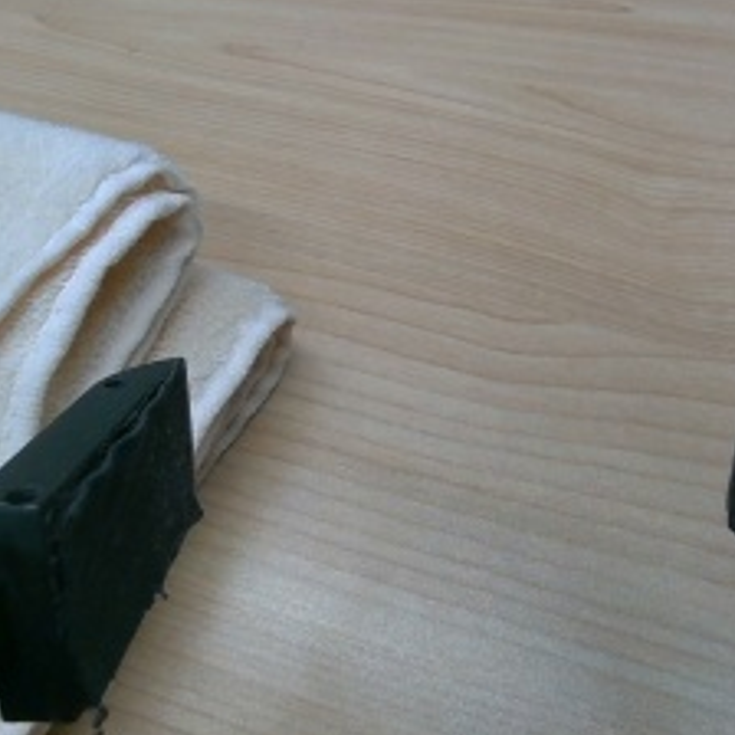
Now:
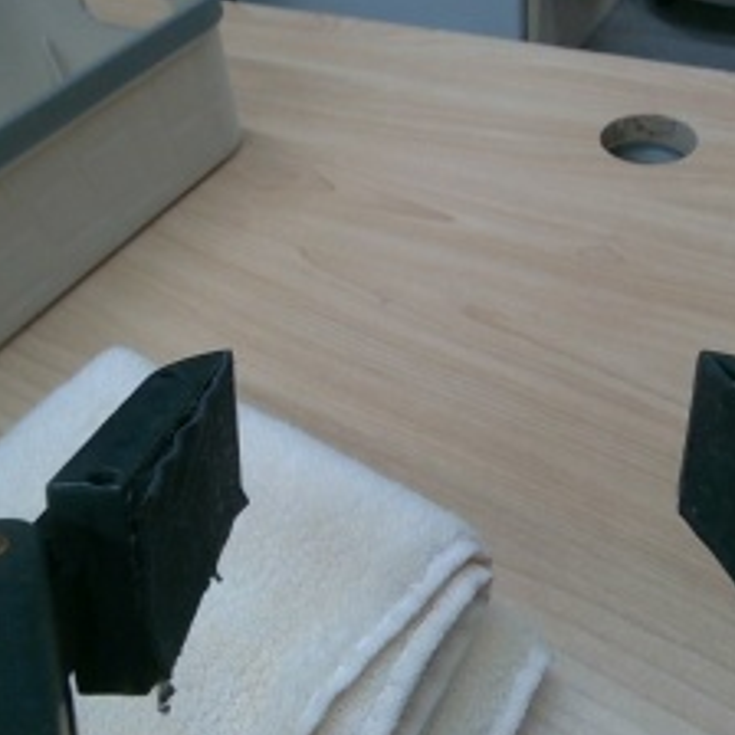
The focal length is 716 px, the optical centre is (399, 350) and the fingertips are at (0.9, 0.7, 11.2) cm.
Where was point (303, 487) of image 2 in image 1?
out of view
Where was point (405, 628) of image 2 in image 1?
[73, 250]
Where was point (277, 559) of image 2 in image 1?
out of view
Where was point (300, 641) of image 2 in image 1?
out of view
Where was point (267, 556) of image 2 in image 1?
out of view
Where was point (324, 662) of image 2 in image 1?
out of view
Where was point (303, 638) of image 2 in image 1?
out of view
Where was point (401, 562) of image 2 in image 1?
[69, 187]
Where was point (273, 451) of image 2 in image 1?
out of view
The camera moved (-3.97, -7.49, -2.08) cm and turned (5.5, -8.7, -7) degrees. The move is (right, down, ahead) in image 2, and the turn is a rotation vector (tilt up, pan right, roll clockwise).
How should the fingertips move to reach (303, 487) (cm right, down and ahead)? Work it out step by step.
Same point in image 1: out of view, so can't triangulate
Estimated depth ≈ 18.8 cm
Right of the camera = (x - centre x) · depth / focal length = (303 - 399) · 18.8 / 716 = -2.5 cm
Down from the camera = (y - centre y) · depth / focal length = (487 - 350) · 18.8 / 716 = 3.6 cm
From the fingertips = (right, down, depth) - fingertips = (-2.5, 3.6, 18.8) - (0.9, 0.7, 11.2) = (-3.4, 2.9, 7.6) cm
Would closing now pinch that exact spot? no
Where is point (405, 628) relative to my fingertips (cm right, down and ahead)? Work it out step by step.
Same point in image 1: (73, 250)
Lens distortion: small
With the camera's turn undone = (73, 250) rotated by (-5.5, 8.7, 7) degrees = (208, 293)
Shift in y = 293 - 628 = -335 px
Pixels from centre = 293 - 350 = -57 px
Depth = (focal length · move down - pixels from centre · move ahead) / shift = (716 · (-7.49) - (-57) · (-2.08)) / (-335) = (-5362.84 - 118.56) / (-335) = -5481.4 / (-335) = 16.4 cm
Right of the camera = (x - centre x) · depth / focal length = (405 - 399) · 16.4 / 716 = 0.1 cm
Down from the camera = (y - centre y) · depth / focal length = (628 - 350) · 16.4 / 716 = 6.4 cm
From the fingertips = (right, down, depth) - fingertips = (0.1, 6.4, 16.4) - (0.9, 0.7, 11.2) = (-0.8, 5.7, 5.2) cm
Would closing now pinch that exact spot? no
